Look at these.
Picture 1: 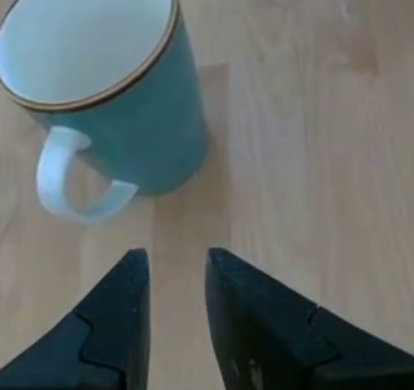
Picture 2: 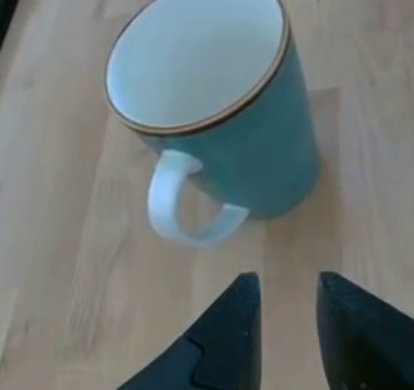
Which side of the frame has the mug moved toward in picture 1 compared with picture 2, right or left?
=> left
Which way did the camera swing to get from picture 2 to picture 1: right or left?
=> right
